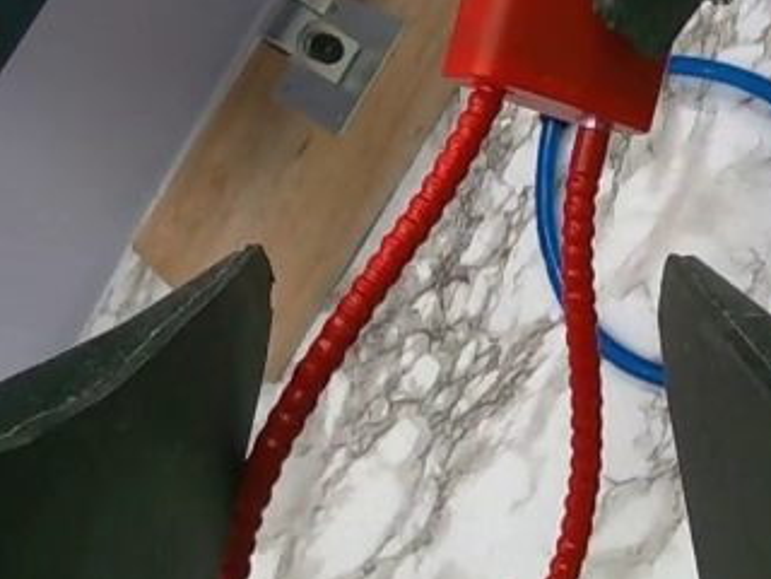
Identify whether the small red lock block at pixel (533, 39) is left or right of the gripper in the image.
right

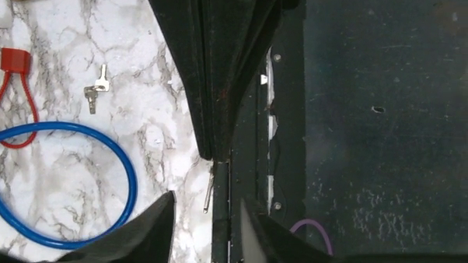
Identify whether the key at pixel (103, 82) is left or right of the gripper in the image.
left

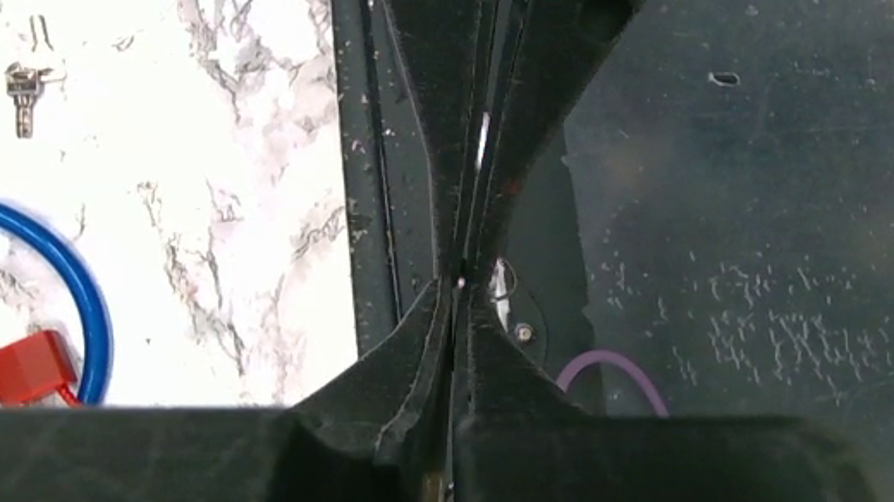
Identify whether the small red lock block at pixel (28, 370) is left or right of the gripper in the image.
left

